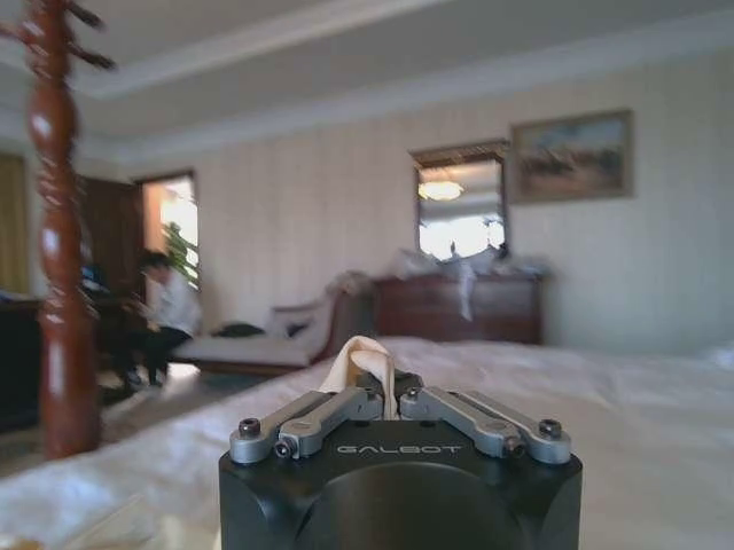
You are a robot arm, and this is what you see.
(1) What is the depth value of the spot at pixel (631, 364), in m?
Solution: Around 1.251 m
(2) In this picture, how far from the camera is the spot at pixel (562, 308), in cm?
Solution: Around 325.7 cm
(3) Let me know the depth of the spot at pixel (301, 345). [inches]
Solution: Around 132.3 in
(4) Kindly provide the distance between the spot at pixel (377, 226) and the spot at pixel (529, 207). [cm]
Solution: Around 121.7 cm
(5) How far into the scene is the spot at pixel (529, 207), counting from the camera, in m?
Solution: Around 3.346 m
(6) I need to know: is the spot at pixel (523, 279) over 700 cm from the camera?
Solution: Nope
